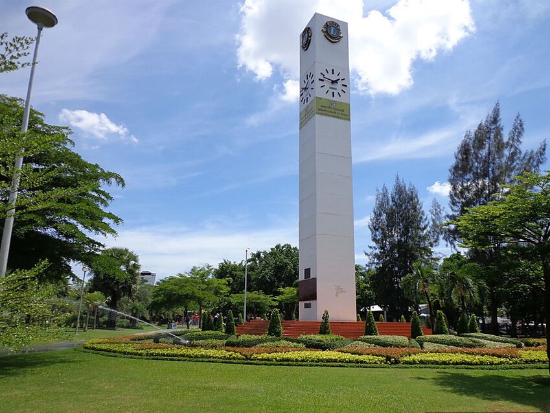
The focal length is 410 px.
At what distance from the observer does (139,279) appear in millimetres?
47532

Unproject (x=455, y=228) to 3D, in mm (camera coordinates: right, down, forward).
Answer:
(16594, 2032, 37620)

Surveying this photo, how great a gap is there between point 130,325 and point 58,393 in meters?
51.4

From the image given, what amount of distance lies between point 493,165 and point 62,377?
37.0 m

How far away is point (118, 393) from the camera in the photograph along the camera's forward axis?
907 cm

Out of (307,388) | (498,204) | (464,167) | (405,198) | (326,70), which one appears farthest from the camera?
(405,198)

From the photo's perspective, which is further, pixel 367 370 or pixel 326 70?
pixel 326 70

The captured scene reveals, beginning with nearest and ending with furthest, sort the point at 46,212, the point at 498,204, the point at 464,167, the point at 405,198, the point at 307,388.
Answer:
the point at 307,388, the point at 498,204, the point at 46,212, the point at 464,167, the point at 405,198

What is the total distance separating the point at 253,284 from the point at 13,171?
46.4 m

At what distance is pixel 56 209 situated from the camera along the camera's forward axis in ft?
48.6

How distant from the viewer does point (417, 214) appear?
4703 centimetres

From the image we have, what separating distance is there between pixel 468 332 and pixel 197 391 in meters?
20.0

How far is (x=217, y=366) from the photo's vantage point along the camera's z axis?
526 inches

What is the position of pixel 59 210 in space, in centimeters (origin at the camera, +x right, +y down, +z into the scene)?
(-773, 14, 1473)

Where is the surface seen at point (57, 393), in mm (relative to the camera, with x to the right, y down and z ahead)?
(-4875, 4180, 9184)

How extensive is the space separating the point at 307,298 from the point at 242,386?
707 inches

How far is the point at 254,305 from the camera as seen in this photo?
155 feet

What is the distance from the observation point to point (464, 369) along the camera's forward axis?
43.5 ft

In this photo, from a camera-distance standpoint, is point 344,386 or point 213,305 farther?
point 213,305

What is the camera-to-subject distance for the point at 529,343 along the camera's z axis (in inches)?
806

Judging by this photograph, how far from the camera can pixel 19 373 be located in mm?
12046

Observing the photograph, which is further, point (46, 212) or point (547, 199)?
point (46, 212)

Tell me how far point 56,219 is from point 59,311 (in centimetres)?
503
